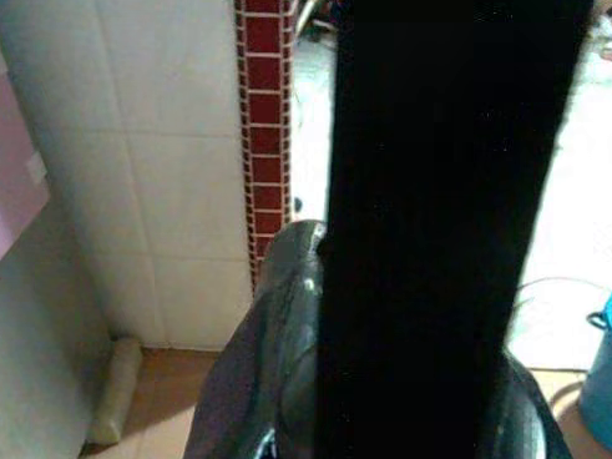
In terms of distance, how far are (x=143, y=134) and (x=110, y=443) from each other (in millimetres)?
538

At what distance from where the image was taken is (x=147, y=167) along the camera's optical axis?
0.807 m

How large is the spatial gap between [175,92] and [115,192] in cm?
21.6

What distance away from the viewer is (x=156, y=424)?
932 mm

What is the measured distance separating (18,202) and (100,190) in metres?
0.207

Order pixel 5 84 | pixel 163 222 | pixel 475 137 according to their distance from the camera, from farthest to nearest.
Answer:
pixel 163 222
pixel 5 84
pixel 475 137

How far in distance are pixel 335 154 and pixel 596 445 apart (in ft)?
3.550

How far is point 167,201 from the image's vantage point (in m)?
0.841

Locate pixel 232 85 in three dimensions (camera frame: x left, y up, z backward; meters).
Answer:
(0.101, 0.198, -0.709)

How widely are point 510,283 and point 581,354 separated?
1.176m

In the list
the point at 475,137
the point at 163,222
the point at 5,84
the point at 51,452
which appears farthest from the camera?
the point at 163,222

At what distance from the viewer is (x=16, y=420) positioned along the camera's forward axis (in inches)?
25.51

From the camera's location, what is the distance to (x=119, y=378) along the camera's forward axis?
94.0 centimetres

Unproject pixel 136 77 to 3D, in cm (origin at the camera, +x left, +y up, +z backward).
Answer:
(23.6, 21.1, -72.0)

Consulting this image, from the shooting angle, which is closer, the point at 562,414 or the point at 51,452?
the point at 51,452

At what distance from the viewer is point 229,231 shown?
865 millimetres

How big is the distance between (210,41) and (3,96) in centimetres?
25.9

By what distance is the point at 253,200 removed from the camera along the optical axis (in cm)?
81.9

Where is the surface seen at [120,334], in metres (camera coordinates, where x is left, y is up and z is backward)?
(0.385, -0.218, -1.061)

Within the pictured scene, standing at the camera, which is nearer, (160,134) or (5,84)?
(5,84)

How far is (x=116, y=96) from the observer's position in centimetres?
73.9

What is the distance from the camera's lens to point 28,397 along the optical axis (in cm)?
67.5

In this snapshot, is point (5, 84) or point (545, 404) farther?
point (5, 84)
